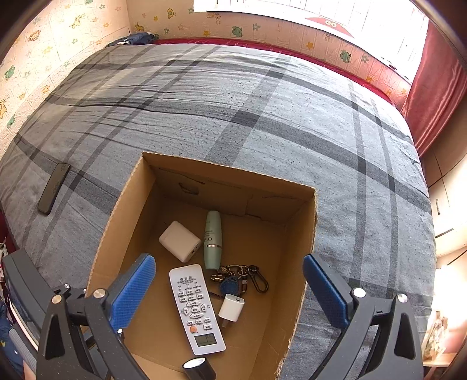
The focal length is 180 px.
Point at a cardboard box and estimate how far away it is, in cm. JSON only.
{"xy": [268, 215], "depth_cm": 26.7}
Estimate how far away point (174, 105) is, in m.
0.428
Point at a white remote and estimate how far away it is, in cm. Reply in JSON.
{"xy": [187, 280], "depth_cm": 22.2}
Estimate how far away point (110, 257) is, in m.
0.165
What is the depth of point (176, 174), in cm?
22.7
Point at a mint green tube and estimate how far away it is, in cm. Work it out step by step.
Pixel: (213, 231)
Edge pixels: (212, 210), (212, 269)
Size in pixels = 269 - 210 = 59 px
Physical size: about 8.7 cm
Distance = focal length * physical size / size in pixels = 180 * 8.7 / 59 = 26.5 cm
